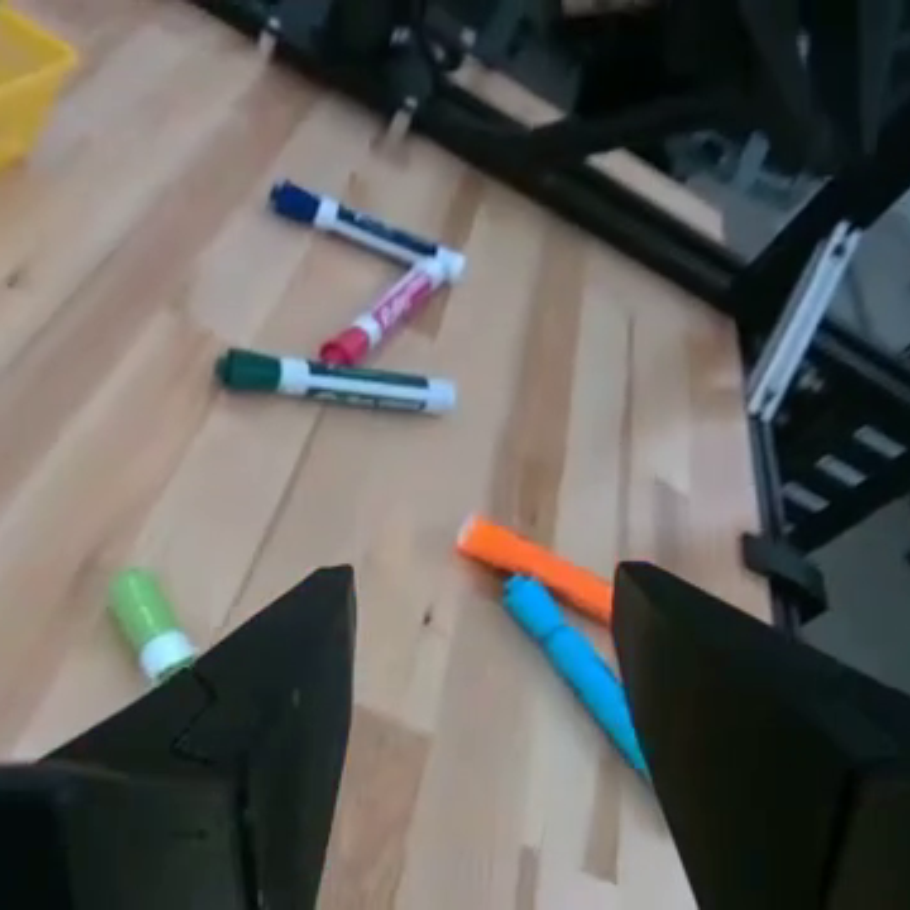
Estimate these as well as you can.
A list of the two items meant to run from left to right was accidentally written right to left. Which item heads that mistaken list, the red marker at 398,304 or the green-capped marker at 140,605?
The red marker
If you read the image row by row starting at the bottom edge, which of the red marker at 398,304 or the green-capped marker at 140,605 comes up first?
The green-capped marker
If I tell a helper to swap the green-capped marker at 140,605 with the red marker at 398,304, in which direction would they carry the green-capped marker at 140,605 across the image, right or left?
Right
Would the lens need a longer focus distance for the red marker at 398,304 than for the green-capped marker at 140,605?
Yes
